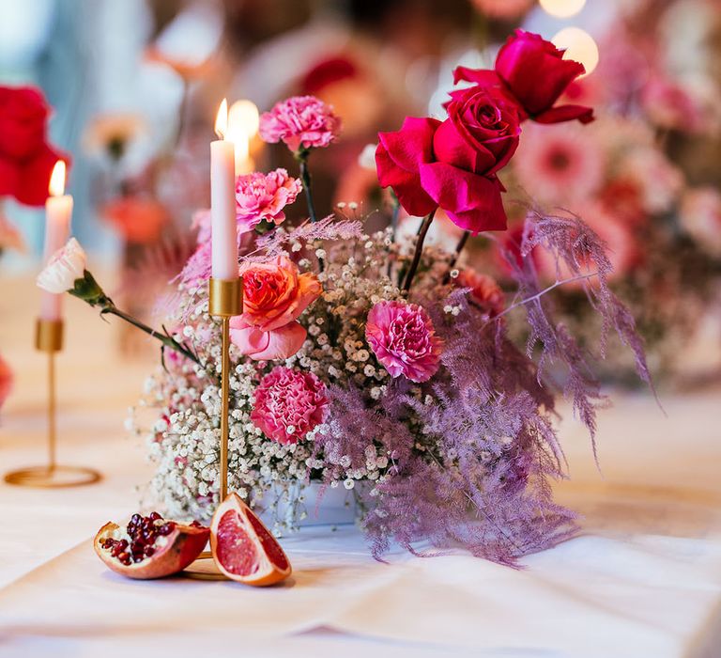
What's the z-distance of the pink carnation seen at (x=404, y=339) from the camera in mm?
The distance from the camera to the pink carnation seen at (x=404, y=339) is 1167 mm.

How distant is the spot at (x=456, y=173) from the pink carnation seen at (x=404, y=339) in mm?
Between the pink carnation seen at (x=404, y=339) and the spot at (x=456, y=173), the distance is 139 mm.

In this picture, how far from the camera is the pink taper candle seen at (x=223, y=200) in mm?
Judging by eye, the pink taper candle seen at (x=223, y=200) is 1116 mm from the camera.

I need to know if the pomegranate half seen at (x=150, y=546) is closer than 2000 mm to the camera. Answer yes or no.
yes

